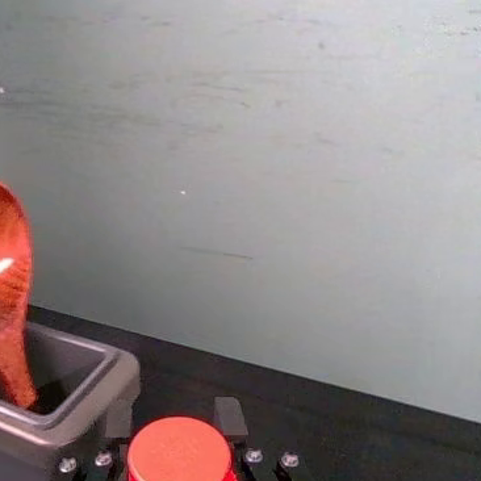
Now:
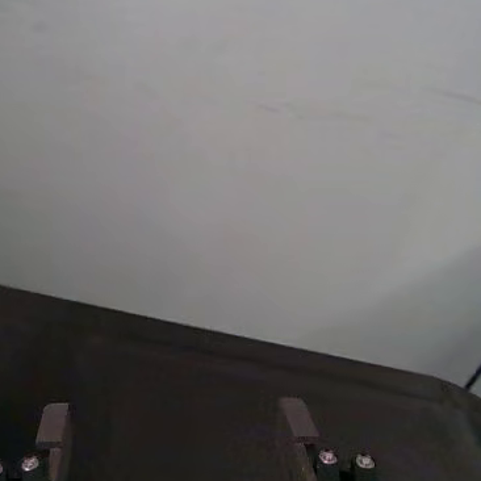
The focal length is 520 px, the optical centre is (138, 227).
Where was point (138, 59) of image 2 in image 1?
[382, 121]
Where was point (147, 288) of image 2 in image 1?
[400, 350]
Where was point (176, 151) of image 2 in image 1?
[430, 210]
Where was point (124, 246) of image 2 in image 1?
[371, 307]
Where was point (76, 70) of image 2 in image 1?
[315, 138]
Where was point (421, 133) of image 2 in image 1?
out of view
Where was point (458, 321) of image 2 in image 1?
out of view
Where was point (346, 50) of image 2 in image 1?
out of view
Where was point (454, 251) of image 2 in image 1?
out of view
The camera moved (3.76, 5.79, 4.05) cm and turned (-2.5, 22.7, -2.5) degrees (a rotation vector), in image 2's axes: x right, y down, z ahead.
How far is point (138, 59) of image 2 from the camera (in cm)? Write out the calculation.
In image 1: (382, 121)
Lens distortion: small
Without the rotation = (382, 121) rotated by (2.5, -22.7, 2.5) degrees = (166, 114)
Disparity in y = 114 - 59 = 55 px
Pixels from centre = 114 - 227 = -113 px
Depth = (focal length · move down - pixels from centre · move ahead) / disparity = (520 · 5.79 - (-113) · 4.05) / 55 = (3010.8 - (-457.65)) / 55 = 3468.45 / 55 = 63.1 cm
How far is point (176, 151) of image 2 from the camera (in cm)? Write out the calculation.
In image 1: (430, 210)
Lens distortion: small
Without the rotation = (430, 210) rotated by (2.5, -22.7, 2.5) degrees = (199, 197)
Disparity in y = 197 - 151 = 46 px
Pixels from centre = 197 - 227 = -30 px
Depth = (focal length · move down - pixels from centre · move ahead) / disparity = (520 · 5.79 - (-30) · 4.05) / 46 = (3010.8 - (-121.5)) / 46 = 3132.3 / 46 = 68.1 cm
